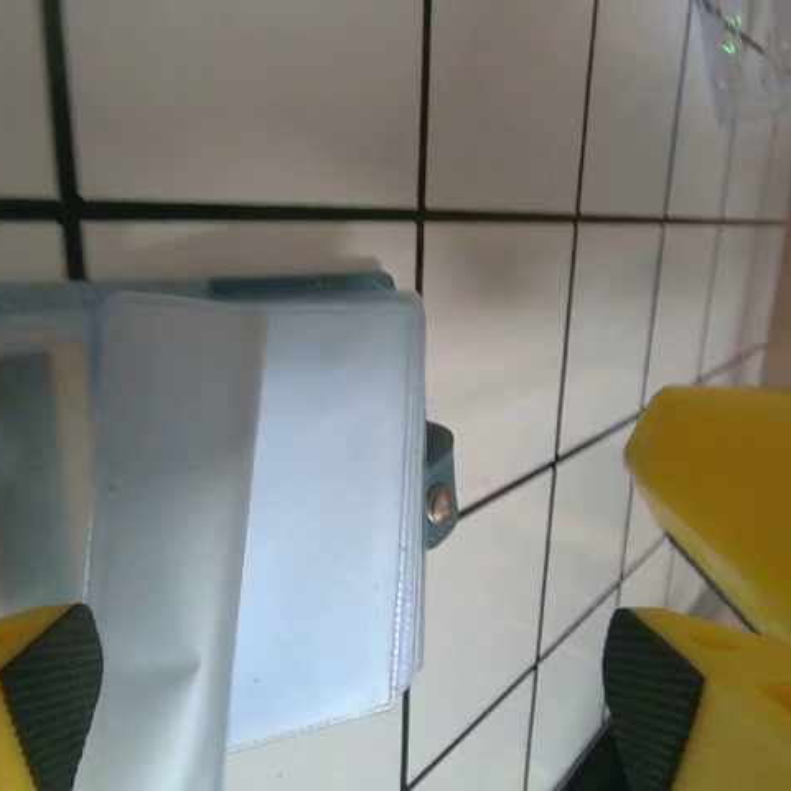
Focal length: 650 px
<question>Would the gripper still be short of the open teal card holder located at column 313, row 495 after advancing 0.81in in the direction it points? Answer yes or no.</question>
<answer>Yes.</answer>
